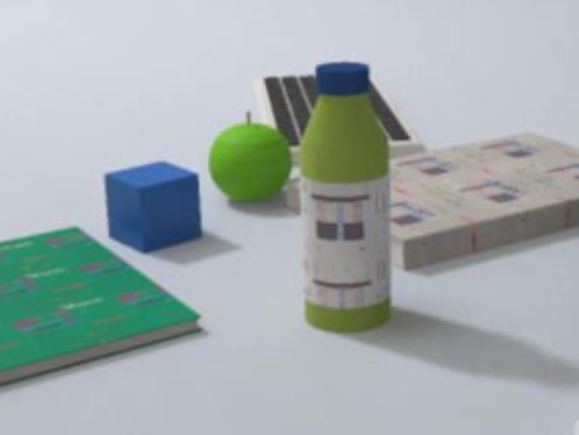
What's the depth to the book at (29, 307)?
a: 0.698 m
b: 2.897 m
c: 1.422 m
a: 0.698 m
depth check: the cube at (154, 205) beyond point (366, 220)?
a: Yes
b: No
a: Yes
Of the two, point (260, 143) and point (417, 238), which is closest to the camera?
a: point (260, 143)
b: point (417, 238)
b: point (417, 238)
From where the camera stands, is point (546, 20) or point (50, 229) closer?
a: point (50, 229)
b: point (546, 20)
a: point (50, 229)
